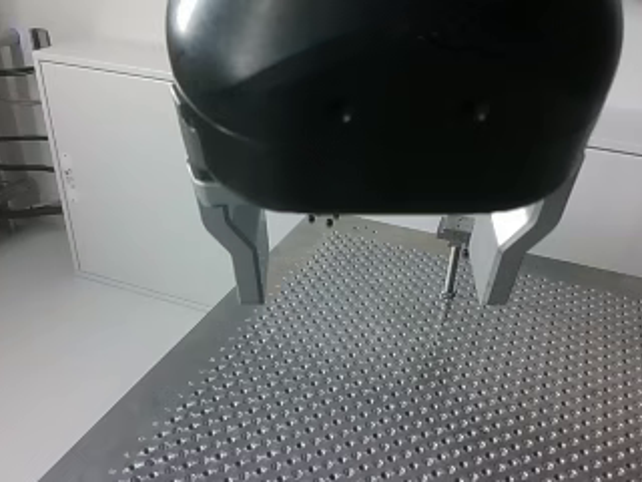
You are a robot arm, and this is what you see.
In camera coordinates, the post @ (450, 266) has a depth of 0.76 meters.
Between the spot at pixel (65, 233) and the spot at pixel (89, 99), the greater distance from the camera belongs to the spot at pixel (65, 233).
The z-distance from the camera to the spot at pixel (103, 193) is 1.79 meters.
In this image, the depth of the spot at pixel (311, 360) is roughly 0.65 meters.
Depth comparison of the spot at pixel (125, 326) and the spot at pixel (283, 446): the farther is the spot at pixel (125, 326).
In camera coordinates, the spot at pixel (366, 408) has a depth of 0.59 meters.
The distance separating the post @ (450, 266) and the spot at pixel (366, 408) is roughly 0.24 meters.
